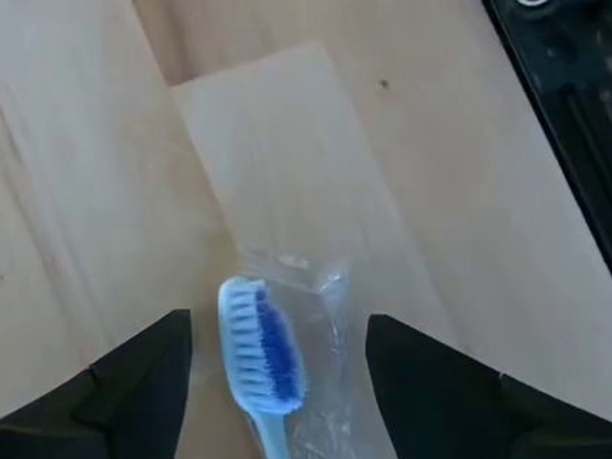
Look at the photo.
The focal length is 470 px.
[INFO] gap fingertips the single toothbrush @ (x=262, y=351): 0.5 centimeters
